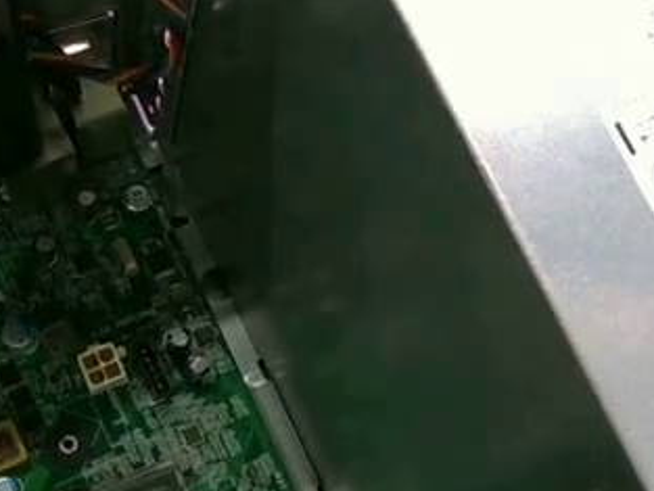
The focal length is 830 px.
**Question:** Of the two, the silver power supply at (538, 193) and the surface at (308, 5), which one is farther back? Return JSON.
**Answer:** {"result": "surface at (308, 5)"}

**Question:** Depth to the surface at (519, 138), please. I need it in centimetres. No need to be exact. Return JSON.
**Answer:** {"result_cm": 10}

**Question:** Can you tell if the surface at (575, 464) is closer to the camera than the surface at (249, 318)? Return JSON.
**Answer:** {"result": true}

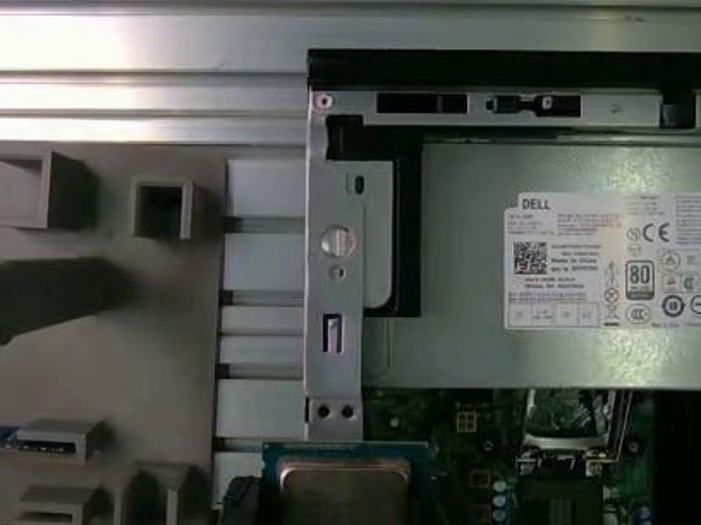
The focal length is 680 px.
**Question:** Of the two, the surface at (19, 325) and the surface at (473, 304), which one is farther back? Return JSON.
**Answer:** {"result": "surface at (19, 325)"}

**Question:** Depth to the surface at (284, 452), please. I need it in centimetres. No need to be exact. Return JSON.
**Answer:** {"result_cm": 15}

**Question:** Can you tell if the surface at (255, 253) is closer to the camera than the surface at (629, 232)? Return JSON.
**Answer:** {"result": false}

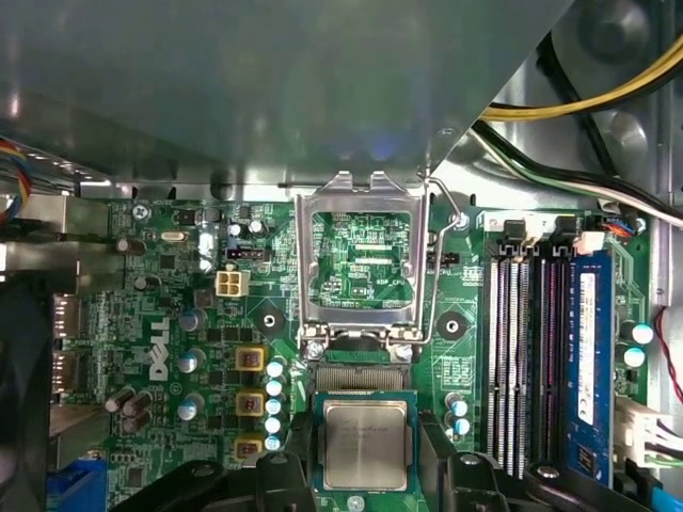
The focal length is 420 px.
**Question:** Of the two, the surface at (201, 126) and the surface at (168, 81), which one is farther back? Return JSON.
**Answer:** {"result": "surface at (201, 126)"}

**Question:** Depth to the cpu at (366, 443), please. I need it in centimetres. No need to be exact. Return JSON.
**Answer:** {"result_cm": 15}

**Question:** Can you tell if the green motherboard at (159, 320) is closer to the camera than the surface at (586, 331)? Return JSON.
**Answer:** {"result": false}

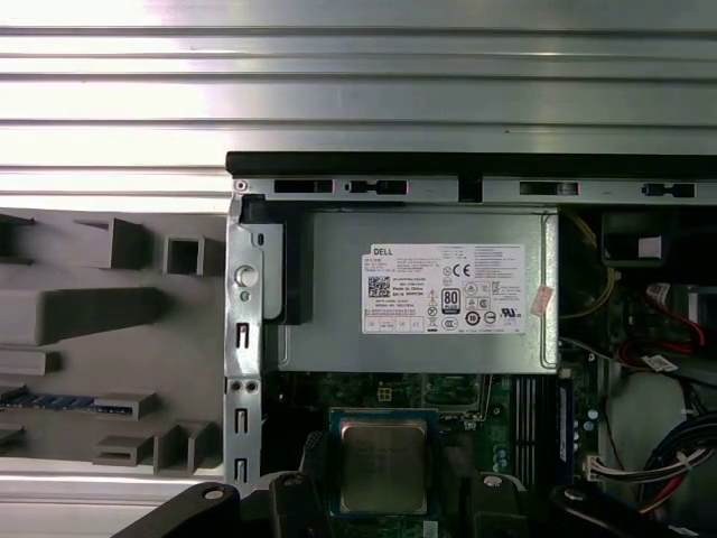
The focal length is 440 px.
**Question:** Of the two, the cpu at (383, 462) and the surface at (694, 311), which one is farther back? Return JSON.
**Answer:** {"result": "surface at (694, 311)"}

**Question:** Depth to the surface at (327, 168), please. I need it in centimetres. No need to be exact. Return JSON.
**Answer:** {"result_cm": 20}

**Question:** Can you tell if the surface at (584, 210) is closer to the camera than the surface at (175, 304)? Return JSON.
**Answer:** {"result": true}

